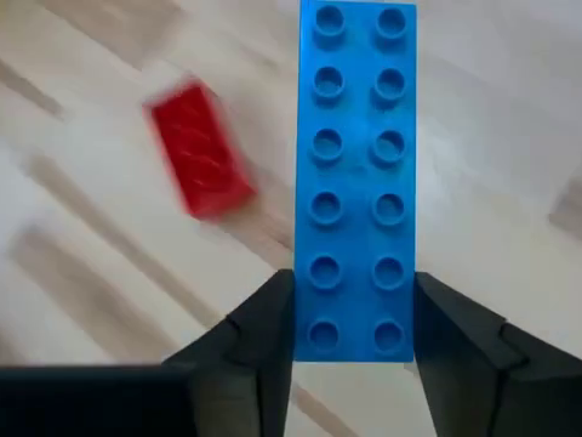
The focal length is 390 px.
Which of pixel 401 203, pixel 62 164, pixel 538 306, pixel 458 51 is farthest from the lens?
pixel 62 164

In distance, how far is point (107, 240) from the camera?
8.76 inches

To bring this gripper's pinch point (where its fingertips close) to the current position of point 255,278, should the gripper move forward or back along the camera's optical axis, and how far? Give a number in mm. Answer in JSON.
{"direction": "forward", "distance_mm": 89}

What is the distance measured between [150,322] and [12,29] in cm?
22.1

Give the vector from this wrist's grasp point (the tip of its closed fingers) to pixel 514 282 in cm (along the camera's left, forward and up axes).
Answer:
(-8.0, 5.8, -0.9)

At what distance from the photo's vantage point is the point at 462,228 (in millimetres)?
176

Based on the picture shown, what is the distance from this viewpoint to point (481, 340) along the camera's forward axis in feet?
0.214

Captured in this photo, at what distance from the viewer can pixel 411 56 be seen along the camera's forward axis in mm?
98

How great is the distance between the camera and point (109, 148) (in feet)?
0.769

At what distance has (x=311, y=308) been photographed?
9.3 centimetres

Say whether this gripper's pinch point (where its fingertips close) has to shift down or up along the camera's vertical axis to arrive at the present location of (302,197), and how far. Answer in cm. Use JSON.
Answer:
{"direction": "up", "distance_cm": 2.4}

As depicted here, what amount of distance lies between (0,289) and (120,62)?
0.149 m

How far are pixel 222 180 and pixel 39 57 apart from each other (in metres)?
0.174

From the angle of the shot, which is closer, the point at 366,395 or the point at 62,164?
the point at 366,395

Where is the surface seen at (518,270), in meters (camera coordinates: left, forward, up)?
(-0.100, 0.167, -0.023)

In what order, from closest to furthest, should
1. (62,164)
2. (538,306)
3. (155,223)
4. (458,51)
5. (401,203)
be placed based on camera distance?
(401,203), (538,306), (458,51), (155,223), (62,164)

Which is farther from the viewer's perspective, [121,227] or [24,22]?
[24,22]

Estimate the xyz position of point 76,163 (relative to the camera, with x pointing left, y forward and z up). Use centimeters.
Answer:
(12.4, 23.8, 3.2)

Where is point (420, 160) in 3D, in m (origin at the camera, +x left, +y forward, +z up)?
(-0.063, 0.187, 0.028)

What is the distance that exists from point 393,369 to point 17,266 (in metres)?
0.214

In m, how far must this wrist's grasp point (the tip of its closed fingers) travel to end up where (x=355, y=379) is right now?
0.087

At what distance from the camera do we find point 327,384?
0.178 m

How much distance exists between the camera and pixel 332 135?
0.319 ft

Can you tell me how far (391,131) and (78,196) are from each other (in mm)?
201

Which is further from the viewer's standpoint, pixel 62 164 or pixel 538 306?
pixel 62 164

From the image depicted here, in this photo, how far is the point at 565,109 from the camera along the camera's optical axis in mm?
175
